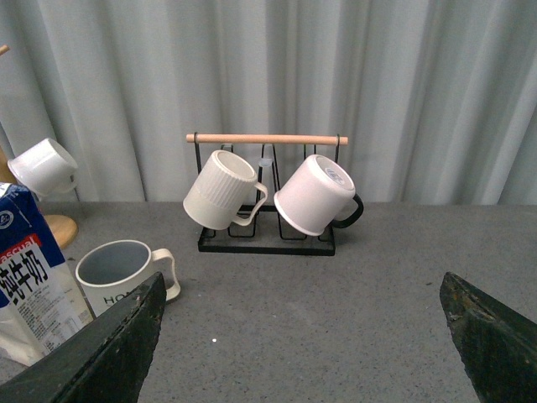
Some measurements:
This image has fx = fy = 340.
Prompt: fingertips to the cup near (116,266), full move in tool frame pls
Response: Left: 206 millimeters / down: 213 millimeters / forward: 255 millimeters

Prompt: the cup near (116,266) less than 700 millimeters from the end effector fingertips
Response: Yep

